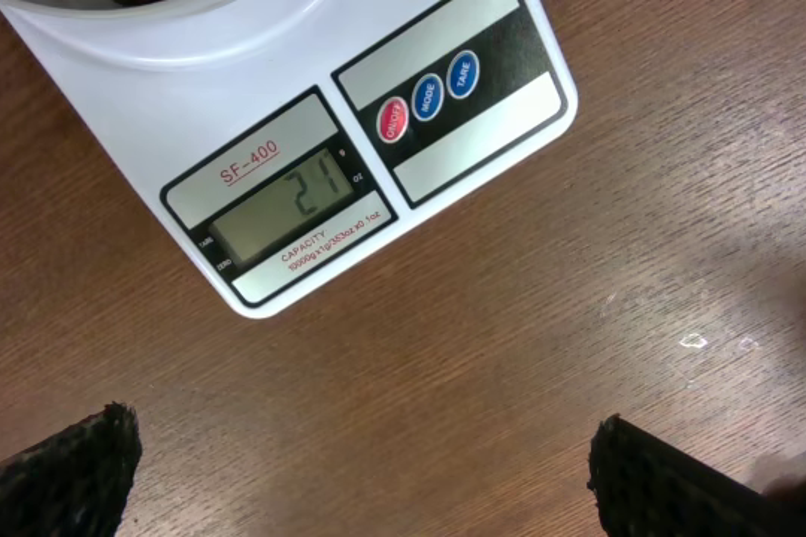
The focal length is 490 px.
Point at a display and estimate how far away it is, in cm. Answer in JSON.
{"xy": [291, 202], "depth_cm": 17.7}
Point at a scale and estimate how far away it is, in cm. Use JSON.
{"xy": [299, 120], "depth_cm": 16.8}
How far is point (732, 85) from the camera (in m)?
0.193
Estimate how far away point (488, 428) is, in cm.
22.6
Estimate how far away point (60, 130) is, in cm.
18.6
